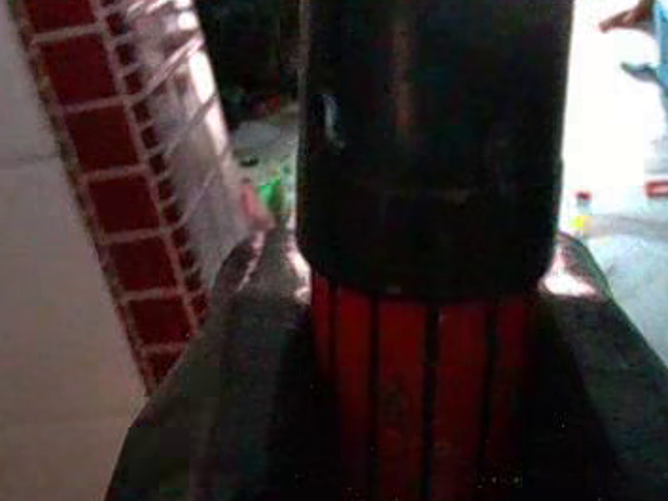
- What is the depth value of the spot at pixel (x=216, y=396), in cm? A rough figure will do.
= 6
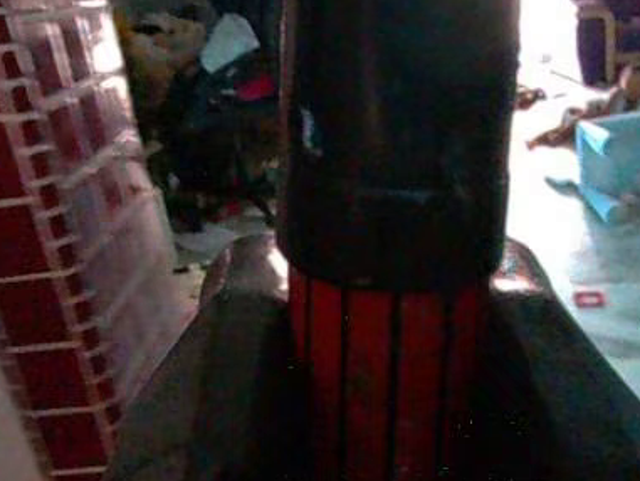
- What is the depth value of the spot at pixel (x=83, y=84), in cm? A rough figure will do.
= 46
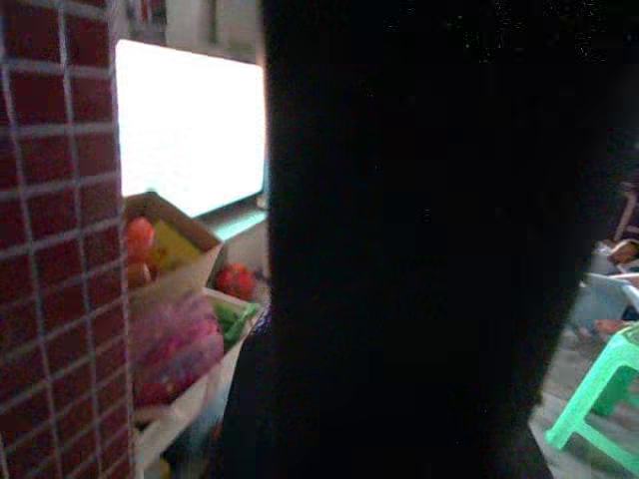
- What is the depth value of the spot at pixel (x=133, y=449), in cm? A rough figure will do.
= 55
